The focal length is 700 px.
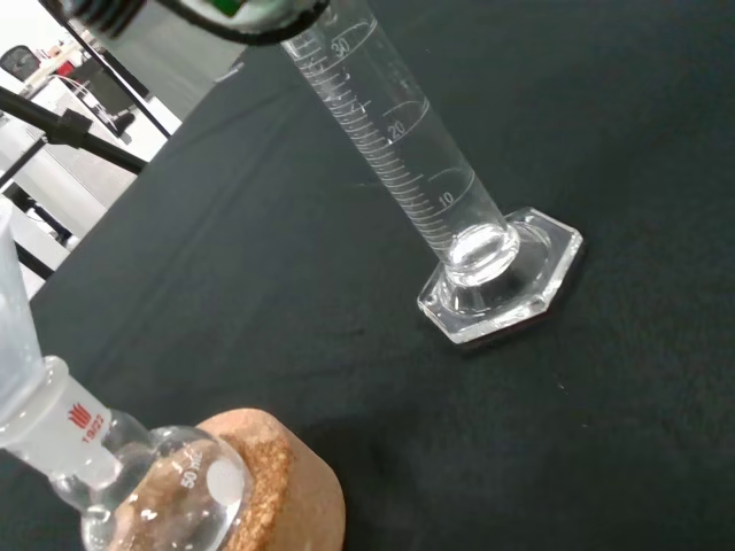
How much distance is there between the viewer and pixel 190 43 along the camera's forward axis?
2.14 m

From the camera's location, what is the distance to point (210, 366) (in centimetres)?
33.7

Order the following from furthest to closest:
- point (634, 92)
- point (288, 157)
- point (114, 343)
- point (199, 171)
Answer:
point (199, 171) > point (288, 157) > point (114, 343) > point (634, 92)

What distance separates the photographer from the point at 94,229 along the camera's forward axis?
2.240 ft

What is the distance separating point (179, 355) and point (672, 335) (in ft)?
0.83

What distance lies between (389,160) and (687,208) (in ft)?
0.31

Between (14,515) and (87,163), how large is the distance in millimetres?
2623

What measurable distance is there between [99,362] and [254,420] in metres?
0.24

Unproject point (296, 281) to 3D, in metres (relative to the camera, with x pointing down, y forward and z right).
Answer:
(0.003, 0.347, -0.037)

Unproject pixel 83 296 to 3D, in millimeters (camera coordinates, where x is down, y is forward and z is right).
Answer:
(16, 541, -220)

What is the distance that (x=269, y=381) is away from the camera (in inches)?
11.68

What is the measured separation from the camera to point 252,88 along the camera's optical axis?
71.4 centimetres

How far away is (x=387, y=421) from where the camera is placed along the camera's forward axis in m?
0.23

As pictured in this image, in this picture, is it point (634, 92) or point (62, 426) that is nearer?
point (62, 426)

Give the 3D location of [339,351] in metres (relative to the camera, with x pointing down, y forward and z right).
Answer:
(0.030, 0.282, -0.013)

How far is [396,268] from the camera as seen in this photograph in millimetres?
301

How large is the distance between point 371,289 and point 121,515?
0.482 feet

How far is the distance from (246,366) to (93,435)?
0.13m

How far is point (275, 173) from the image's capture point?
1.590ft

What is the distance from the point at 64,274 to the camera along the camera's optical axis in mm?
622

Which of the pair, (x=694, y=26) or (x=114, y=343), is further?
(x=114, y=343)

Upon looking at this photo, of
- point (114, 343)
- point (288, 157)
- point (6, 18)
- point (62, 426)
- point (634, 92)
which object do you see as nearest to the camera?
point (62, 426)
